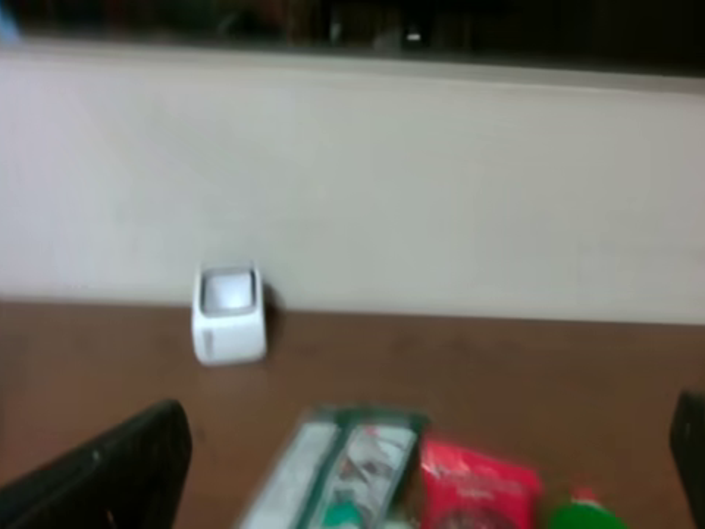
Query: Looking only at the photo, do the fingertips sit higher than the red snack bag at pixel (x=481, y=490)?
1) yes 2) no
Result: 1) yes
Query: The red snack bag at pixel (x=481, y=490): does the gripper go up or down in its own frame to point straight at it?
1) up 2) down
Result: 2) down
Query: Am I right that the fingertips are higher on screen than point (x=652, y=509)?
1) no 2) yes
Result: 2) yes
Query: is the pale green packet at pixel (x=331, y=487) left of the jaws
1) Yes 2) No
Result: 1) Yes
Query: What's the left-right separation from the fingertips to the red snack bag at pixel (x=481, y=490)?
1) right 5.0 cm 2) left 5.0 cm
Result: 1) right 5.0 cm
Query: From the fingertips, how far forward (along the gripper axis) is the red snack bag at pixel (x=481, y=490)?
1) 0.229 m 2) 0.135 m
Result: 1) 0.229 m
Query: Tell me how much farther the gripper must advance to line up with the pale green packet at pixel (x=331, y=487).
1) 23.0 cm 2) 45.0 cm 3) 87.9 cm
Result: 1) 23.0 cm
